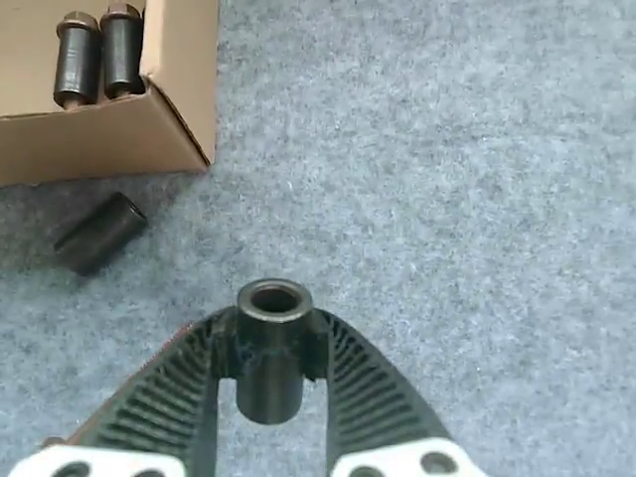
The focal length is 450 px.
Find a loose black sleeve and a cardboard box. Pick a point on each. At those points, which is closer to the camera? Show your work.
Loose black sleeve: pixel (99, 234), depth ≈ 18.0 cm
Cardboard box: pixel (99, 134), depth ≈ 15.6 cm
Comparison: 15.6 < 18.0
Answer: cardboard box
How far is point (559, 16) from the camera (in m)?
0.208
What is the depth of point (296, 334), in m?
0.108
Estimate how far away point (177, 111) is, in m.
0.154
